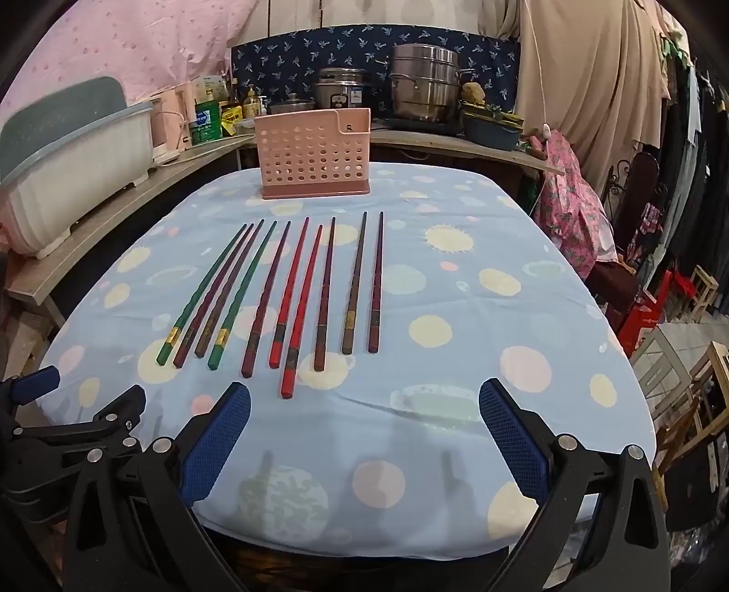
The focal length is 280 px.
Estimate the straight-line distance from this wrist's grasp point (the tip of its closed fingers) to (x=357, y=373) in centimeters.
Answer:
6.7

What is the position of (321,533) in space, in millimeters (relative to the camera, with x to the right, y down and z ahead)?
(-24, 122, 113)

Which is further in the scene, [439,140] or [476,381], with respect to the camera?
[439,140]

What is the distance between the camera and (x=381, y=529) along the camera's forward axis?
4.57 inches

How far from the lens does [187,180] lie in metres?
0.550

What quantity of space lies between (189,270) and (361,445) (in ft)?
0.907

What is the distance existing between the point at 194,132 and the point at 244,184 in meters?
0.538

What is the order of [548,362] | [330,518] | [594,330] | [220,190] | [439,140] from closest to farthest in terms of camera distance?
1. [330,518]
2. [548,362]
3. [594,330]
4. [220,190]
5. [439,140]

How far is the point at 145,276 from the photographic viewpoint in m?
0.283

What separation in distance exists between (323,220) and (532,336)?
0.289 metres

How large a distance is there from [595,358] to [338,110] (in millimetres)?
501

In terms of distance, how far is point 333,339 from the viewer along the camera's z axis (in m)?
0.218

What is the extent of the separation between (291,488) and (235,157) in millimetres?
925

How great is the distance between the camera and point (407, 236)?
0.336 meters

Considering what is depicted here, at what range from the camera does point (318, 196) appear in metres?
0.437

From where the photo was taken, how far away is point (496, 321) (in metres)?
0.230

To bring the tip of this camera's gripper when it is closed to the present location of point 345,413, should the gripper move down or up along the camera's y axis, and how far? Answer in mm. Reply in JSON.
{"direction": "down", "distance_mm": 32}

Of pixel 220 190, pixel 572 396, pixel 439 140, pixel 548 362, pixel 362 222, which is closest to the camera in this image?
pixel 572 396

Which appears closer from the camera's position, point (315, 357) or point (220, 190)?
point (315, 357)

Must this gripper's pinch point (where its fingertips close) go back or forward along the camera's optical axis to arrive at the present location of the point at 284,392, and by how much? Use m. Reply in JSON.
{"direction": "forward", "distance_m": 0.047}

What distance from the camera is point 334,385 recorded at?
7.34 inches

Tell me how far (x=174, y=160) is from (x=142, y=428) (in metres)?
0.754

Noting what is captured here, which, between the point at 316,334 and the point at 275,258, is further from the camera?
the point at 275,258

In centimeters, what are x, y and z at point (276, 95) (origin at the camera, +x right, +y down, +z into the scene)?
(-46.5, -109.1, 111.3)

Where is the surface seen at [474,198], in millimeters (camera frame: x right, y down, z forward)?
(192, -191, 450)

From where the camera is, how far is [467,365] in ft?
0.650

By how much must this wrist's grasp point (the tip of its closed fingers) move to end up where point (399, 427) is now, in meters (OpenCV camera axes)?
(0.019, 0.039, 0.035)
